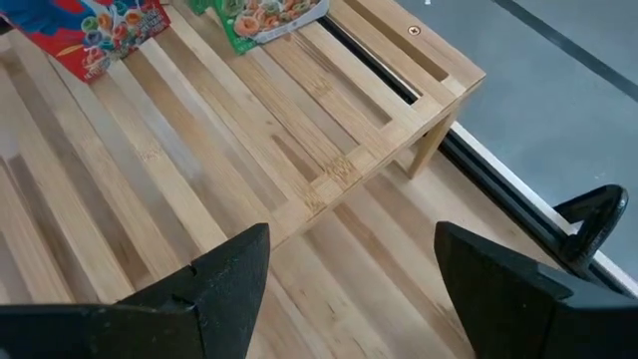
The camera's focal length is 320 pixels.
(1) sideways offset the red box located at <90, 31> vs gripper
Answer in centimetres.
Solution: The off-center distance of the red box located at <90, 31> from the gripper centerline is 15.5 centimetres to the left.
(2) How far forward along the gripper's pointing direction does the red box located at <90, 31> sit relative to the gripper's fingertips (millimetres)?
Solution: Projected onto the approach axis, the distance from the fingertips to the red box located at <90, 31> comes to 119 millimetres.
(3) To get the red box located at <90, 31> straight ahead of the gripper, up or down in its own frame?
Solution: To aim directly at the red box located at <90, 31>, the end effector must shift, in its own frame, up.
